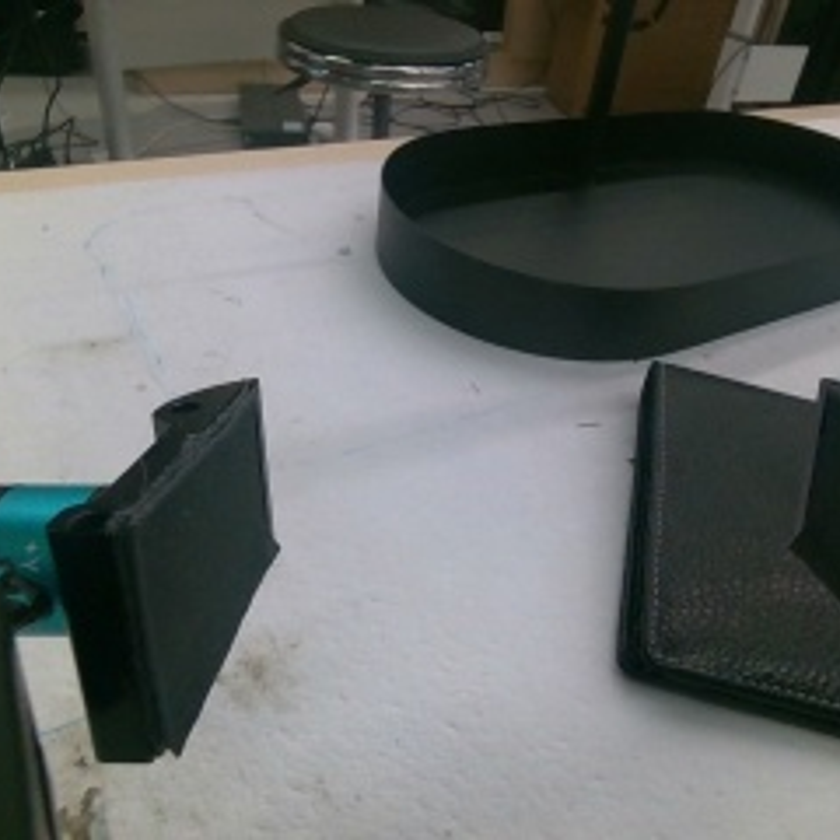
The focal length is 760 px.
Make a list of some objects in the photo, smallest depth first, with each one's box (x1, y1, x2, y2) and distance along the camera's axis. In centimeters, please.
1. black round stool: [280, 4, 486, 140]; 102.5 cm
2. brown cardboard box: [546, 0, 735, 116]; 237.1 cm

